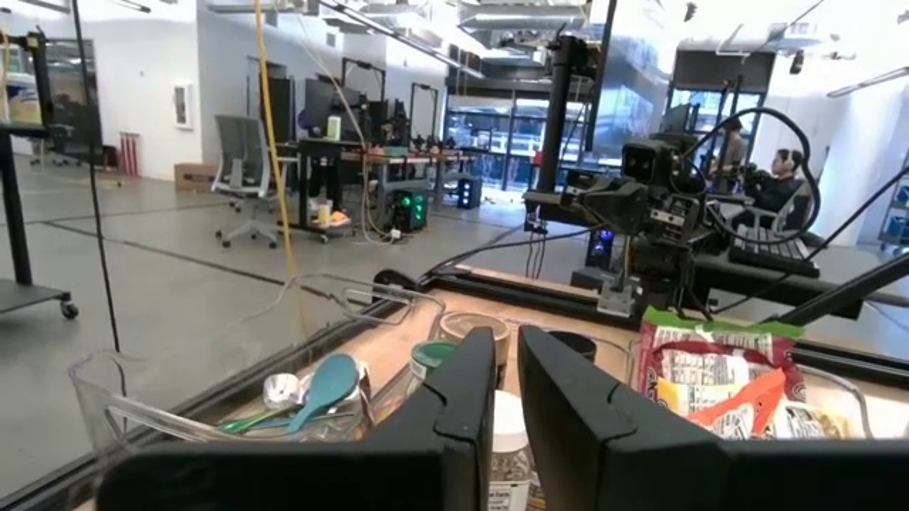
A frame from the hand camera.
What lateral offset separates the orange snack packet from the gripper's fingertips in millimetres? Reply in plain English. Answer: Probably 164 millimetres to the right.
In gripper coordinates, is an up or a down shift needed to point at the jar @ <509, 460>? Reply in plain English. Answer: Move down.
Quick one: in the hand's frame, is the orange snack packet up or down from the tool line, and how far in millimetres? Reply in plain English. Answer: I'd say 136 millimetres down.
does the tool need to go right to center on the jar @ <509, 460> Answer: Yes
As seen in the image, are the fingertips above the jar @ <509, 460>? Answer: Yes.
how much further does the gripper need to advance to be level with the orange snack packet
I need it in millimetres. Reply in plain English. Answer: Approximately 140 millimetres.
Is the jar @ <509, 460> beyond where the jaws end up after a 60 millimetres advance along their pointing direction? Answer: Yes
